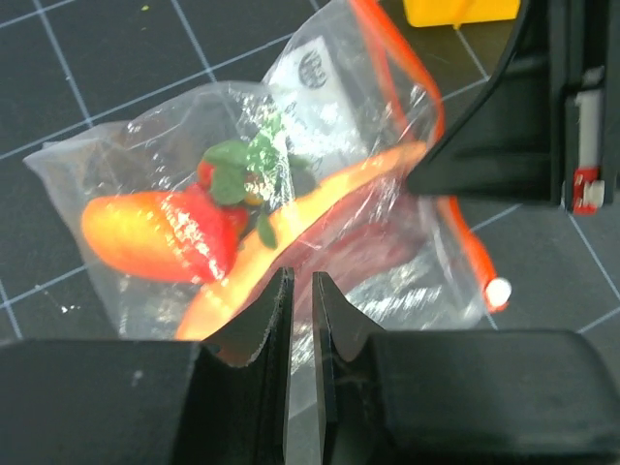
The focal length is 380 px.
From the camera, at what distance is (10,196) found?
0.935 ft

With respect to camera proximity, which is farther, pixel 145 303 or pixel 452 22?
pixel 452 22

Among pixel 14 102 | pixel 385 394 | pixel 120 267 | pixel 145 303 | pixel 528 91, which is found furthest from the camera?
pixel 14 102

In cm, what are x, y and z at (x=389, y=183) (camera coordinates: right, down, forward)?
(5.8, -3.7, 27.9)

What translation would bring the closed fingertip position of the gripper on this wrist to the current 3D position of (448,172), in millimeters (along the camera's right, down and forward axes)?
(77, -51, 54)

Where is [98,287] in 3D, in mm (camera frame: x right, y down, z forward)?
(-156, 39, 278)

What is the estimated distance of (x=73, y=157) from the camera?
290mm

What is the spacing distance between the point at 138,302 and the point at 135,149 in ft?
0.385

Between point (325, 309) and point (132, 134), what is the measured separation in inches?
10.25

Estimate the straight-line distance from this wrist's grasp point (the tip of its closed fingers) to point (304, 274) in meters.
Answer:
0.111

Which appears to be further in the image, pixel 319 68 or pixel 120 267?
pixel 319 68

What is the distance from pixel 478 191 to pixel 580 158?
0.173 ft

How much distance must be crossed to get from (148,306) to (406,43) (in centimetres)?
30.0

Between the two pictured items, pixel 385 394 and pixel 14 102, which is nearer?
pixel 385 394

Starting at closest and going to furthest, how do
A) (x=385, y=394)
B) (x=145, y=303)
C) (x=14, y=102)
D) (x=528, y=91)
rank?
(x=385, y=394) < (x=528, y=91) < (x=145, y=303) < (x=14, y=102)

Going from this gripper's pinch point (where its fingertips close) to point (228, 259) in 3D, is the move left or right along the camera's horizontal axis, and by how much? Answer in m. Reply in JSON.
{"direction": "left", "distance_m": 0.051}

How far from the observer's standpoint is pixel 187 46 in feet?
1.032

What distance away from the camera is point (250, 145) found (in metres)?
0.297

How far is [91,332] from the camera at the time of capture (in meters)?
0.272

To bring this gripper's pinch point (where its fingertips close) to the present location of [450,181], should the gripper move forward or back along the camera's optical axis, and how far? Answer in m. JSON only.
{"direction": "forward", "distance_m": 0.055}

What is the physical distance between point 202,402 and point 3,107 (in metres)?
0.368

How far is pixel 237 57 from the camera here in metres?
0.315

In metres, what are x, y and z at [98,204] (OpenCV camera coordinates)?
(-0.143, -0.020, 0.254)

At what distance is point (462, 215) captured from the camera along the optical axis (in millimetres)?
303

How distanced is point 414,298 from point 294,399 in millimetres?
114

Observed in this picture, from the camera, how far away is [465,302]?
0.291m

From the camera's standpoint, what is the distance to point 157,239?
0.793 feet
